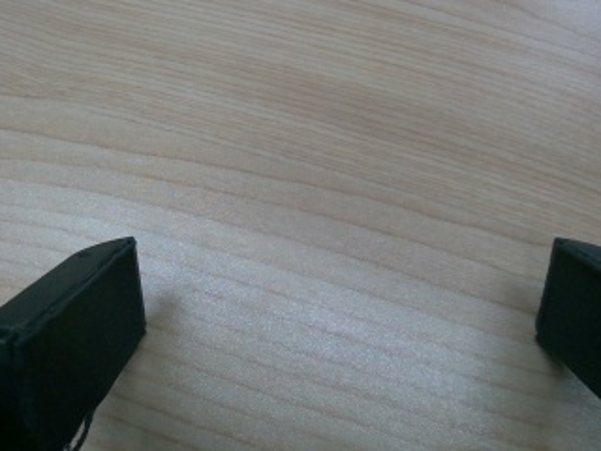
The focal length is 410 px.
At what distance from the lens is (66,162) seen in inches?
4.67

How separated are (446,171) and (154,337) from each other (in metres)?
0.089

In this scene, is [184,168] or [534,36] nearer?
[184,168]

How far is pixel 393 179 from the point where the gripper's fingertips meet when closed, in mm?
26

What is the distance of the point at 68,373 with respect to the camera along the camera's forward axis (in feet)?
0.202

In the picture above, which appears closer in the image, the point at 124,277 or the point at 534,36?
the point at 124,277

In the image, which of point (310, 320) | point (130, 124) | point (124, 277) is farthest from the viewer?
point (130, 124)

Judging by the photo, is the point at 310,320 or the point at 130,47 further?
the point at 130,47

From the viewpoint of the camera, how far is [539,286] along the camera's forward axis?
100 millimetres

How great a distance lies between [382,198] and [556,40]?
92 mm

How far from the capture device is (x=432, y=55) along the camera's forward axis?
13.7 centimetres

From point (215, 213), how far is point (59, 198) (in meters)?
0.044

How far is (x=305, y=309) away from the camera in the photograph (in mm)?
99

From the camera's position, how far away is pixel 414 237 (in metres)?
0.107

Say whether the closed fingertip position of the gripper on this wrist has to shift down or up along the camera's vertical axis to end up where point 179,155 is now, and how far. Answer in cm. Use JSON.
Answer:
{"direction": "up", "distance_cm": 2.7}

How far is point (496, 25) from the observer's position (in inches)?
5.65

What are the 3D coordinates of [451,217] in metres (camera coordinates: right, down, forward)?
(0.041, -0.002, 0.109)

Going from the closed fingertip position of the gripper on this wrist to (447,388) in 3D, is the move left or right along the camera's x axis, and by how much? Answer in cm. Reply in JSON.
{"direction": "right", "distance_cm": 2.3}

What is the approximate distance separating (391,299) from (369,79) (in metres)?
0.073

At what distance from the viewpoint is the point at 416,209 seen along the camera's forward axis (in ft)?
0.362

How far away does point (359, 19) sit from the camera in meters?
0.145

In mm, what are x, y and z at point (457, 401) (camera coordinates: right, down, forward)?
(35, 39, 89)

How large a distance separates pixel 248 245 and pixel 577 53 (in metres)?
0.129

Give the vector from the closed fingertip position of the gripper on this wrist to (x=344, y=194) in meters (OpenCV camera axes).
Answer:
(0.003, -0.015, 0.001)

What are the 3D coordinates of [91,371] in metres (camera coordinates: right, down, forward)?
(-0.034, 0.024, 0.067)

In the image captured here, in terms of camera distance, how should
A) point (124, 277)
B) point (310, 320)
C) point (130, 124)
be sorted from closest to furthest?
point (124, 277)
point (310, 320)
point (130, 124)

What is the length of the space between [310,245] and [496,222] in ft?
0.165
